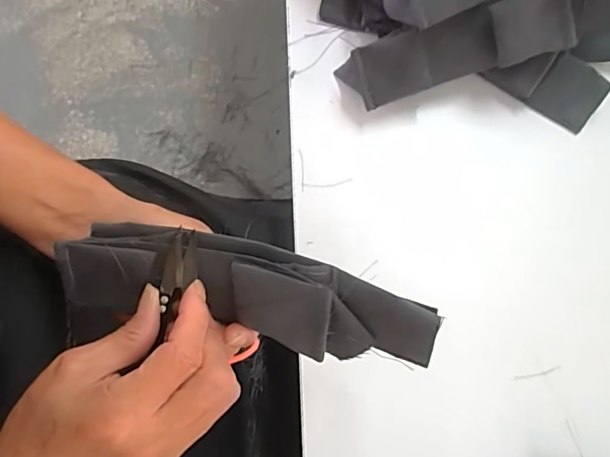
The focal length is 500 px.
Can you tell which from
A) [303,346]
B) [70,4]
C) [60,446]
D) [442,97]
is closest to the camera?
[60,446]

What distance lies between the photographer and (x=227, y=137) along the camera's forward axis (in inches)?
48.81

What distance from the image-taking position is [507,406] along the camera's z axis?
1.109 feet

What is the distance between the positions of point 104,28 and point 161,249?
131.6 centimetres

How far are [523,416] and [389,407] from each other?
0.290ft

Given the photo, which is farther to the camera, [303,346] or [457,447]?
[457,447]

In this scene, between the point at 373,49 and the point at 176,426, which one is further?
the point at 373,49

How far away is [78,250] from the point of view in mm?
256

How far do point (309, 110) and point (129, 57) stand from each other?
1.102 m

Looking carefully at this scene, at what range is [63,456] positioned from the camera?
0.212 m

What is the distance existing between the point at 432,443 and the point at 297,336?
6.12 inches

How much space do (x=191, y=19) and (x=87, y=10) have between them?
294mm

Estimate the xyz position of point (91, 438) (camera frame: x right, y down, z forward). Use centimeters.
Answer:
(-8.9, 8.7, 20.7)

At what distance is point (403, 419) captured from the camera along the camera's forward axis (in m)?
0.344

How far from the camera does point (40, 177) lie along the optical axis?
0.279 metres

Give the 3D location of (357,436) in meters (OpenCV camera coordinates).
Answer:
(0.036, 0.143, 0.344)

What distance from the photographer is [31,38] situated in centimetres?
135.7

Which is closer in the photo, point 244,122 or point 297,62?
point 297,62

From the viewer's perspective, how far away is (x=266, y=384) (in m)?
0.455

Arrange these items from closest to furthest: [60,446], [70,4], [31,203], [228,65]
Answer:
1. [60,446]
2. [31,203]
3. [228,65]
4. [70,4]

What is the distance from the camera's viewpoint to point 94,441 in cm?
20.7

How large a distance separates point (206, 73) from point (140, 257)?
111.8 centimetres

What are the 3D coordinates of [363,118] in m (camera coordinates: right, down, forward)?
(0.046, -0.086, 0.392)
